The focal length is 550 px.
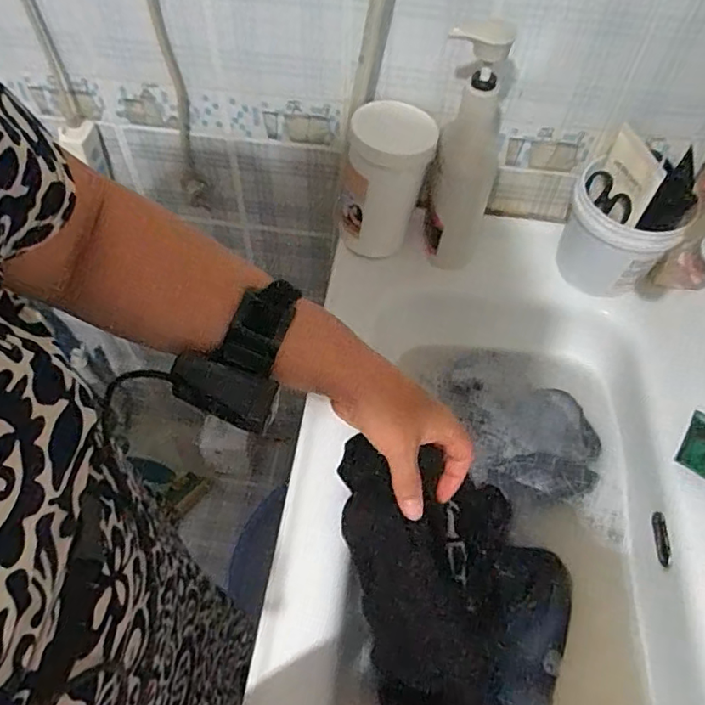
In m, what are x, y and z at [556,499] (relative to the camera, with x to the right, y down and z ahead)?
(0.227, 0.163, 0.615)

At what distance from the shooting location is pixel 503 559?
57.7cm

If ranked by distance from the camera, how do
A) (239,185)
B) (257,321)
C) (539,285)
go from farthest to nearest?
(239,185) → (539,285) → (257,321)

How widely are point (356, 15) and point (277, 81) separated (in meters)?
0.122

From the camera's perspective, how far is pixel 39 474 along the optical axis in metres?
0.243

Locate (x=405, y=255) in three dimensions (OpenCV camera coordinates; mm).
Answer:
(66, -121, 689)

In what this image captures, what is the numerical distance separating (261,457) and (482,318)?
31.21 inches

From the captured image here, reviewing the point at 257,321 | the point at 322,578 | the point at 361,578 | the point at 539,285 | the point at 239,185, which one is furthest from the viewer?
the point at 239,185

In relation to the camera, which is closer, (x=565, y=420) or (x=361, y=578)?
(x=361, y=578)

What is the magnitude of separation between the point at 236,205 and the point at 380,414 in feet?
1.760

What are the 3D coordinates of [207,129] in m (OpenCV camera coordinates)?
(-0.188, -0.289, 0.719)

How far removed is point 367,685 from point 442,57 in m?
0.636

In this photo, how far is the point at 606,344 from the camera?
2.214ft

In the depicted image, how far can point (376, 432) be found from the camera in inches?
15.09

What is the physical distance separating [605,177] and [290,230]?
439 mm

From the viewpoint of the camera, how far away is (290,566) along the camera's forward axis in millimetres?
483

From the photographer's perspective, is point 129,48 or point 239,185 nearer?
point 129,48

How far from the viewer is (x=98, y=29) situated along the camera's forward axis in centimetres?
63.0

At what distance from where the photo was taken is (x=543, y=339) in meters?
0.705

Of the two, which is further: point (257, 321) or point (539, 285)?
point (539, 285)

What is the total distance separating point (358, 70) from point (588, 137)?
10.71 inches

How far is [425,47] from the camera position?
23.48 inches

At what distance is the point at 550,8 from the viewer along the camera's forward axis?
53.5 centimetres
